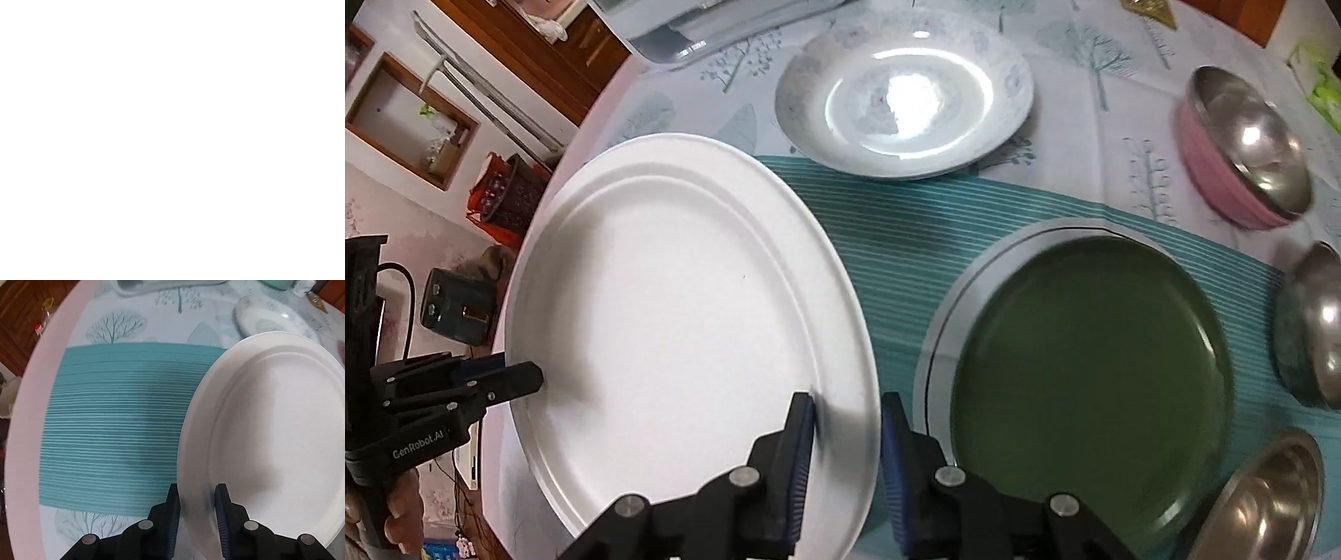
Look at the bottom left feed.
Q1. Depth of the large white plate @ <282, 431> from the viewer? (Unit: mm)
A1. 126 millimetres

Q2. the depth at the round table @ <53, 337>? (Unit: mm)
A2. 262 millimetres

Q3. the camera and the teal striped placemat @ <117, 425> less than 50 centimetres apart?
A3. Yes

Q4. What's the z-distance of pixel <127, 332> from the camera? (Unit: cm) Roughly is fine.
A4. 26 centimetres

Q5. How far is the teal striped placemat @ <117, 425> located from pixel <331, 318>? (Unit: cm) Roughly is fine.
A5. 67 centimetres

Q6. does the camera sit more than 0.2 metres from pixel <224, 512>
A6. No

